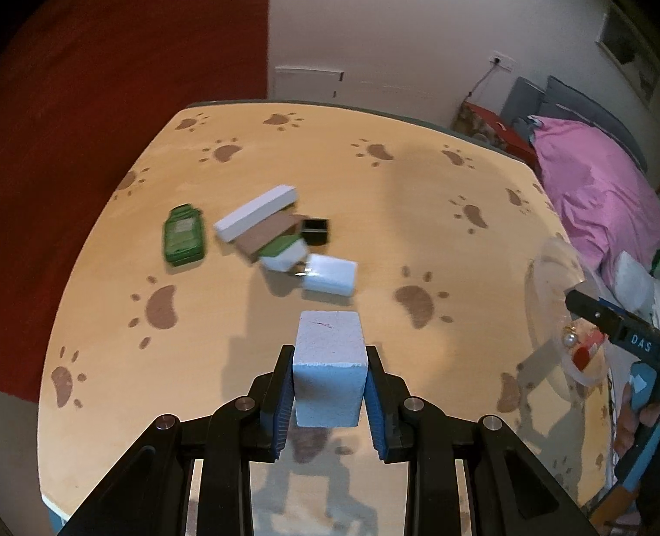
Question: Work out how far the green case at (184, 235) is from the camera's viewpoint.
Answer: 231 mm

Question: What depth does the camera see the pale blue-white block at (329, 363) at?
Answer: 96 mm

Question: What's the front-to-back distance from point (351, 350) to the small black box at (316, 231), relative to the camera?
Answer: 144 mm

